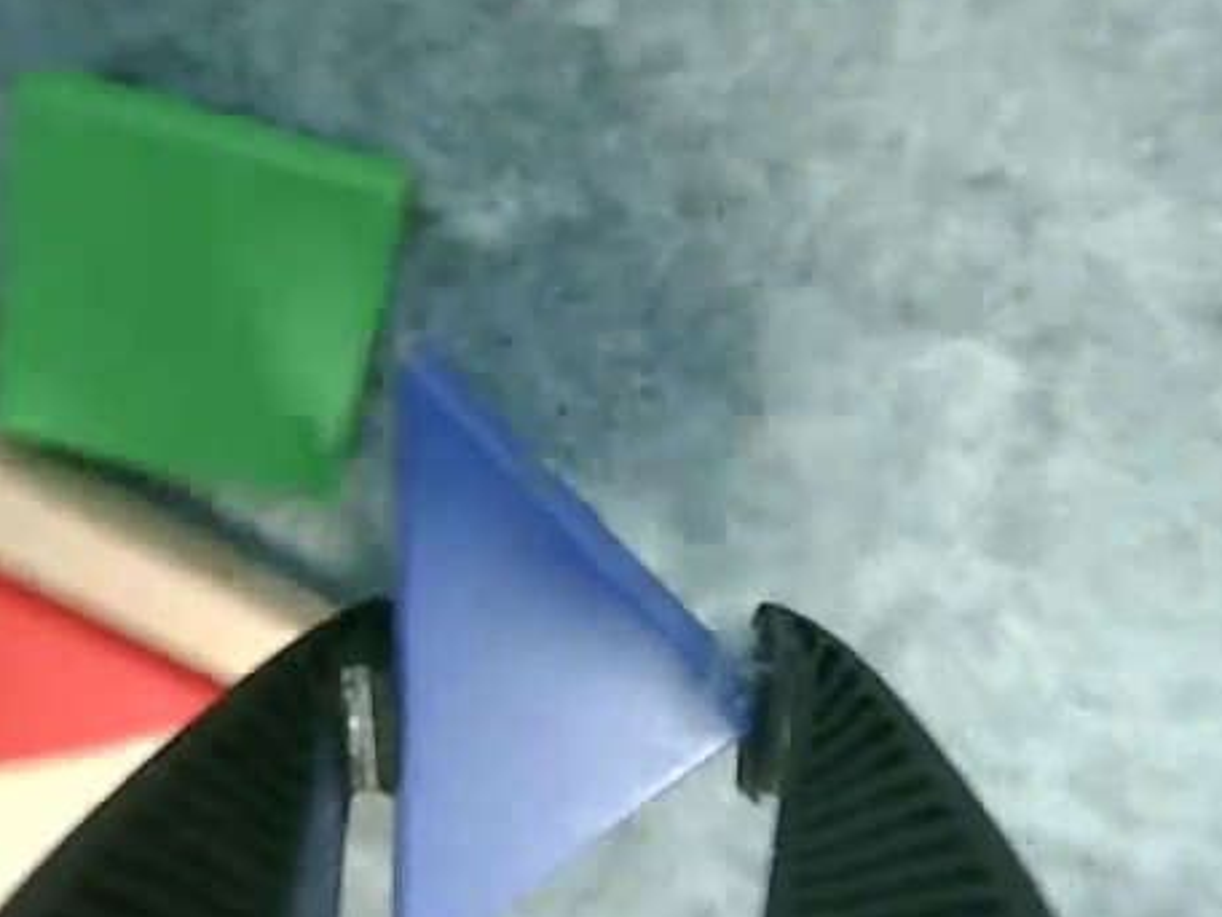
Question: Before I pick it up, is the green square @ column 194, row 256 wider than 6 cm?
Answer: no

